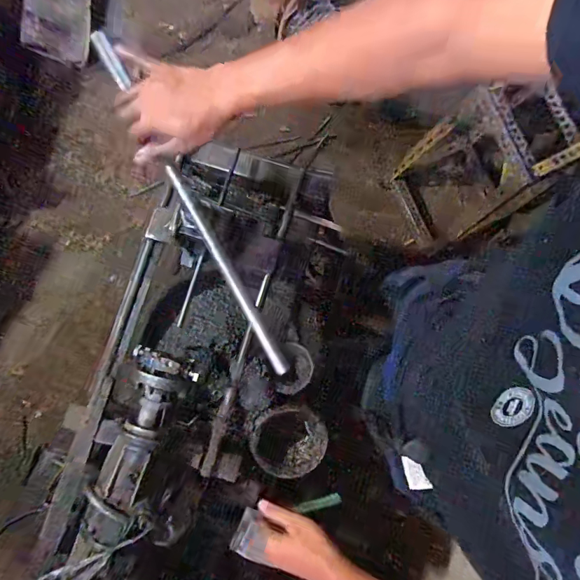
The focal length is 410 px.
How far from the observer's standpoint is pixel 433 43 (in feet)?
1.01

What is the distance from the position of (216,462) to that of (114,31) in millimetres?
1539

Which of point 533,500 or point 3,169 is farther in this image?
point 3,169

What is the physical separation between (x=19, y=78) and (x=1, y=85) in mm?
62

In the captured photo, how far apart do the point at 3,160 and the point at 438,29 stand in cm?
140.5

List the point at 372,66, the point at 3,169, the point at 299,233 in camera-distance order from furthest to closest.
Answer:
the point at 3,169, the point at 299,233, the point at 372,66

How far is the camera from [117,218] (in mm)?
1416

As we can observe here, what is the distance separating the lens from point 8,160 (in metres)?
1.29

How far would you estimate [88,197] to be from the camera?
4.553 feet

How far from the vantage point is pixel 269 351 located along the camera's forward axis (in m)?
0.47

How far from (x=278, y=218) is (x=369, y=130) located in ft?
0.70

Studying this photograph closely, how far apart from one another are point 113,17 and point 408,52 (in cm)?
155.7

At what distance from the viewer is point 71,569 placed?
549 millimetres

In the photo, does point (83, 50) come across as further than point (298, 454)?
Yes

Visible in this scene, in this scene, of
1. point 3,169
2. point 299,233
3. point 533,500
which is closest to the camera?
point 533,500

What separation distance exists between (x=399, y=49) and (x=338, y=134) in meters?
0.37

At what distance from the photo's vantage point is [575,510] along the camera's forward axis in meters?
0.20

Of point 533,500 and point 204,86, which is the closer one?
point 533,500

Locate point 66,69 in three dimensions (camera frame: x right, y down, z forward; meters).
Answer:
(-0.715, -0.703, 1.318)

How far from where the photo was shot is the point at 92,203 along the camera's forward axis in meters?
1.39

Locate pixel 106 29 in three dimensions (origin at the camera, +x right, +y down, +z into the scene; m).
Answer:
(-0.657, -0.929, 1.474)

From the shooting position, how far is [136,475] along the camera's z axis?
23.11 inches

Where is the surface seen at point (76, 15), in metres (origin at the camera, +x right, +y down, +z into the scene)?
(-0.717, -0.921, 1.382)
